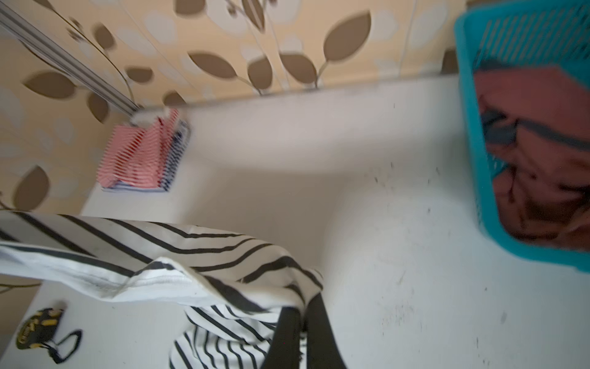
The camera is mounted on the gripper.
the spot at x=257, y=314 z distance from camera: 3.6 in
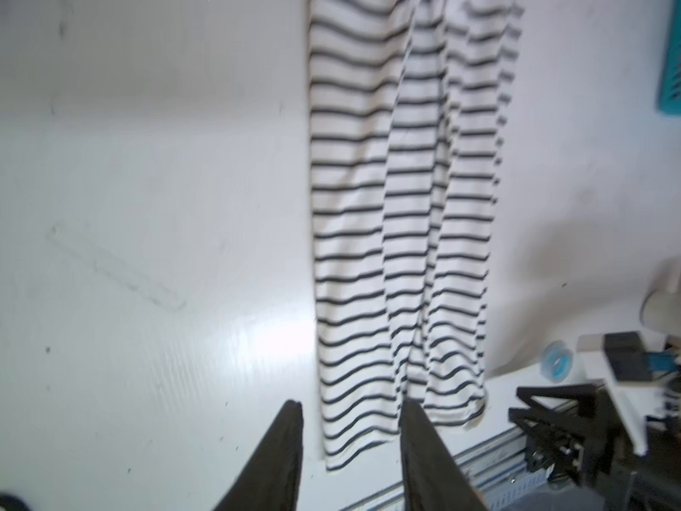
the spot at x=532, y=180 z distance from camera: 12.4 in
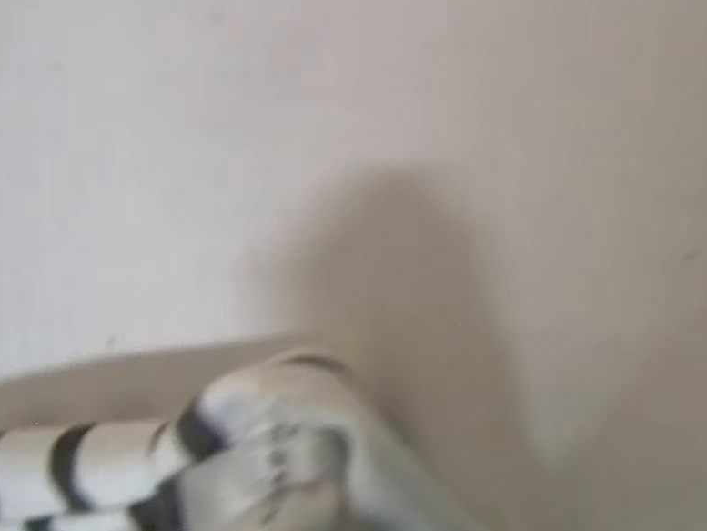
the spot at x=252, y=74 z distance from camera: 3.9 in
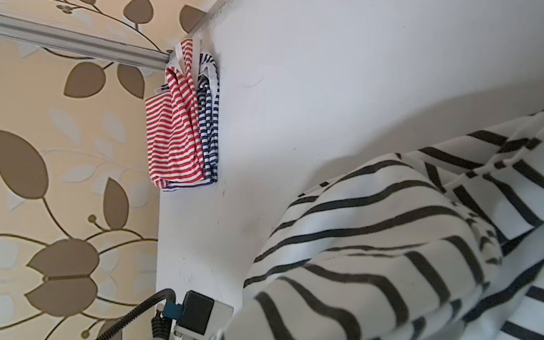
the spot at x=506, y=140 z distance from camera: 7.6 in
